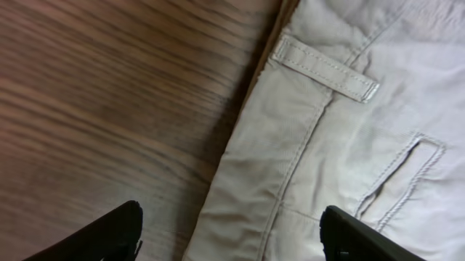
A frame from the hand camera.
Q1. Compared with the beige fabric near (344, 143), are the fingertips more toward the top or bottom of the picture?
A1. bottom

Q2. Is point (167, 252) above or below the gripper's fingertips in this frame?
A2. below

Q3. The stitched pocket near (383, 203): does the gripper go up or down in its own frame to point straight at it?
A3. down

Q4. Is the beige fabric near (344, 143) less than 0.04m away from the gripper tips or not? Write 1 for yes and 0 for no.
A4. 0

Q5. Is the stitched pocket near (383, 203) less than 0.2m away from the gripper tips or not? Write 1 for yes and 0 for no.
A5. 1

